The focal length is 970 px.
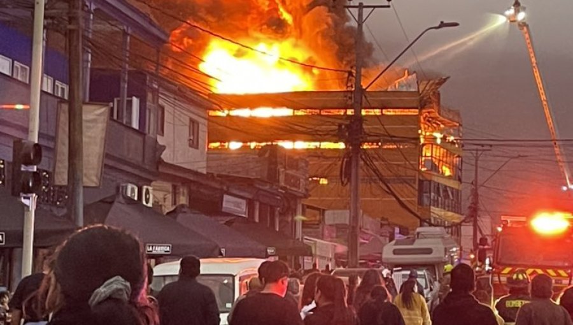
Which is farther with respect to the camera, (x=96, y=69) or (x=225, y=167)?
(x=225, y=167)

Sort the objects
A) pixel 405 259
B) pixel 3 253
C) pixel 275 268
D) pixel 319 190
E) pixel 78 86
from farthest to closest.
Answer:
pixel 319 190
pixel 405 259
pixel 3 253
pixel 78 86
pixel 275 268

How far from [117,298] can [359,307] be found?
7221 mm

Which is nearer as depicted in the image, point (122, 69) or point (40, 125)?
point (40, 125)

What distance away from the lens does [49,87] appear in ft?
72.9

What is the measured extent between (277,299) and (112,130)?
1637 cm

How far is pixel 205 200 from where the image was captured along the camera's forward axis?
31891 mm

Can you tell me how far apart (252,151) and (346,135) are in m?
11.4

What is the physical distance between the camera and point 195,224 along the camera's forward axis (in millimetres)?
22484

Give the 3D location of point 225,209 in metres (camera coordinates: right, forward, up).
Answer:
(-2.03, 32.25, -1.56)

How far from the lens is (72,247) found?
3.44m

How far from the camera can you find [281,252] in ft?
96.6

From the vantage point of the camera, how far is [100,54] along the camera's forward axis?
23.1 metres

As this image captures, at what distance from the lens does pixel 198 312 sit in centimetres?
967

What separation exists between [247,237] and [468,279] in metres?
18.5

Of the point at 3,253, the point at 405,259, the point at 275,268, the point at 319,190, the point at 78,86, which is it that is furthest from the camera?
the point at 319,190

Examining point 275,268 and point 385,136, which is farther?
point 385,136

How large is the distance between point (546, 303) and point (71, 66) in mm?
9060

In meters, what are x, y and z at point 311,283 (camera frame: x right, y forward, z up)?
(0.27, 10.43, -1.30)

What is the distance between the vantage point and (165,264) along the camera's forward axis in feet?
46.8

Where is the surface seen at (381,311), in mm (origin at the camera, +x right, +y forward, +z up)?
(925, 9469, -1461)

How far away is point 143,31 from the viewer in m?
25.8

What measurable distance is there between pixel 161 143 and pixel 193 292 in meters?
19.8
